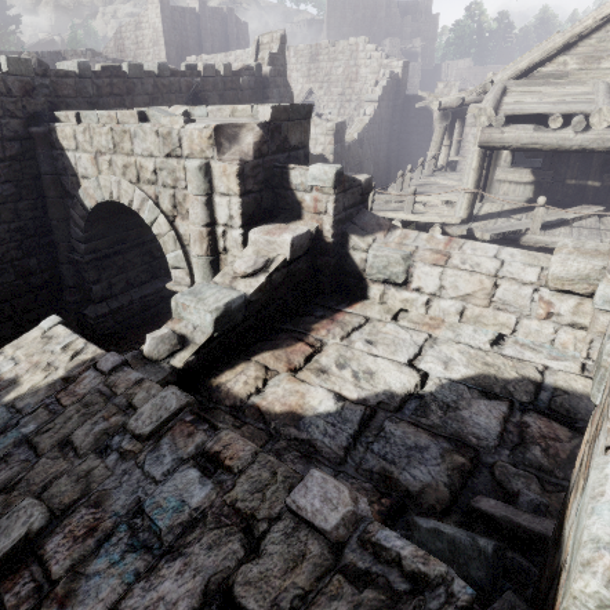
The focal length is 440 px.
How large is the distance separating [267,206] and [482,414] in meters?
4.32

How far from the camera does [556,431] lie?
15.5ft

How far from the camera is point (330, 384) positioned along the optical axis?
5287 millimetres

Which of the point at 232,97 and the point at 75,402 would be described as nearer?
the point at 75,402

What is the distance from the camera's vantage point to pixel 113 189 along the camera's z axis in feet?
25.7

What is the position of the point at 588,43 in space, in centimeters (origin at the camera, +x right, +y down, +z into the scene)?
(681, -639, 1136)

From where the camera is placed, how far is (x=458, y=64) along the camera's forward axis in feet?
240

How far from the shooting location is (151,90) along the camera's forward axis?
11.1 m

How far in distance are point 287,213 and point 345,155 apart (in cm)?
1739

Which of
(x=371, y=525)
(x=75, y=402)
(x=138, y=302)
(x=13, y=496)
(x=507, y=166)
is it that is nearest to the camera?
(x=371, y=525)

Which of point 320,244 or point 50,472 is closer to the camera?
point 50,472

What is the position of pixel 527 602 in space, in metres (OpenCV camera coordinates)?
(1.27, 1.72, 2.83)

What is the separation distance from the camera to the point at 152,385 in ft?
10.1

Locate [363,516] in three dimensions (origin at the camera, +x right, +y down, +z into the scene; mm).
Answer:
(226, 858, 1884)

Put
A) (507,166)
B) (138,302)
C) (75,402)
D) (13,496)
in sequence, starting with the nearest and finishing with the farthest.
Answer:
(13,496) < (75,402) < (138,302) < (507,166)

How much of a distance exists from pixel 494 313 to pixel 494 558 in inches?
158

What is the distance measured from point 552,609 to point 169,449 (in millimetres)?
1833

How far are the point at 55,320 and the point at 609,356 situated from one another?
15.5 ft

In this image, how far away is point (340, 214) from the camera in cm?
698

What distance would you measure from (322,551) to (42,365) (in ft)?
10.6

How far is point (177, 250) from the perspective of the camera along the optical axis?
753 cm

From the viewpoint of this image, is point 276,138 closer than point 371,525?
No

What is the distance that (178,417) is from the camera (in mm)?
2704
